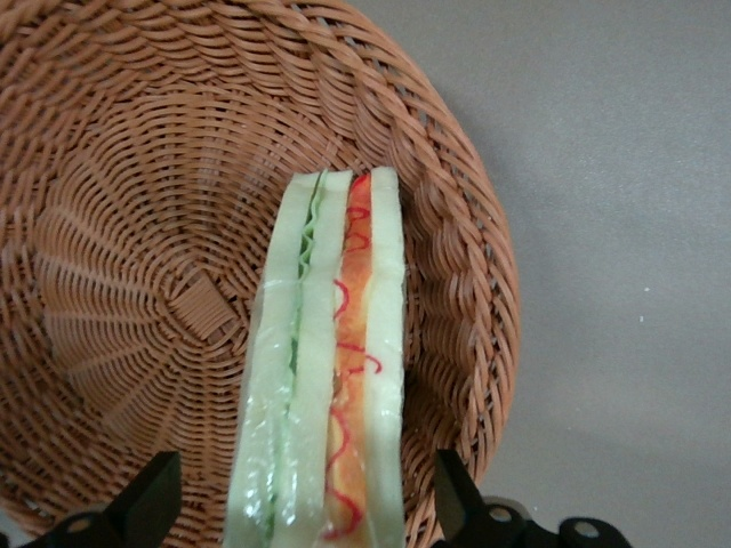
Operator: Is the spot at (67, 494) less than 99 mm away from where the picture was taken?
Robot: no
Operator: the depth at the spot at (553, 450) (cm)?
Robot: approximately 22.3 cm
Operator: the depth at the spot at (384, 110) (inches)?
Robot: approximately 6.7 in
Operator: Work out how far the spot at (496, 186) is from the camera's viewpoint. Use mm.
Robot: approximately 205 mm
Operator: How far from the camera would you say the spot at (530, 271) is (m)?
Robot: approximately 0.209 m
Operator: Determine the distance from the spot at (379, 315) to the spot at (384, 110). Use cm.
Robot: approximately 8.2 cm
